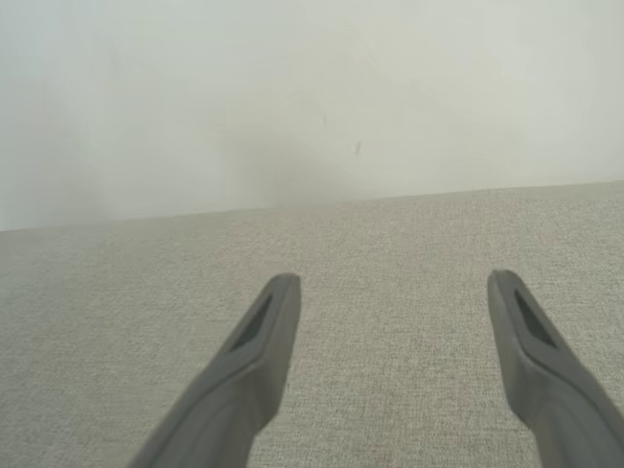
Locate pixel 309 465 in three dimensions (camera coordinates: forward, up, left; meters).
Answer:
(0.182, -0.092, 0.001)

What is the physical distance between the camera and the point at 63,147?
2.250 feet

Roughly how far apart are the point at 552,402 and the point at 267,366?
0.165ft

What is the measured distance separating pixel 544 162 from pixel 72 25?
56.7cm

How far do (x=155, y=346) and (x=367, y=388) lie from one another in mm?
128

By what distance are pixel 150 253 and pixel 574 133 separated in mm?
448

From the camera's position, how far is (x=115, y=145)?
2.180ft

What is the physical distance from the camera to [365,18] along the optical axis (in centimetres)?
50.9

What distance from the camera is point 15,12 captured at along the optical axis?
0.622 m

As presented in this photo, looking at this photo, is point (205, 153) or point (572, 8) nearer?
point (572, 8)

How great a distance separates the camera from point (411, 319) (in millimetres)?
242

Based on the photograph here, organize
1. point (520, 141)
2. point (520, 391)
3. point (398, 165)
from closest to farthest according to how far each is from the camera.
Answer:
point (520, 391)
point (520, 141)
point (398, 165)

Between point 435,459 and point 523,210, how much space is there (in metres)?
0.225

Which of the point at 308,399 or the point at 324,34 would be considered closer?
the point at 308,399

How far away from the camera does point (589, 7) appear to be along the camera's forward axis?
43.6 centimetres

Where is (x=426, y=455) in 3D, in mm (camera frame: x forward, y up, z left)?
(171, -86, -44)

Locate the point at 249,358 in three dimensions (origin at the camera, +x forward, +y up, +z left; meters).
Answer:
(0.085, -0.022, 0.011)

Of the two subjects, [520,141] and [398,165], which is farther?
[398,165]

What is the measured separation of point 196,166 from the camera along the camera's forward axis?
646 millimetres

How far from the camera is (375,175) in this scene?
58.3 cm

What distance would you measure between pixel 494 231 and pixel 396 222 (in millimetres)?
78

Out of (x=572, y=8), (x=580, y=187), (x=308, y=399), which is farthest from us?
(x=572, y=8)

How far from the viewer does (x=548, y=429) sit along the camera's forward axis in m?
0.066
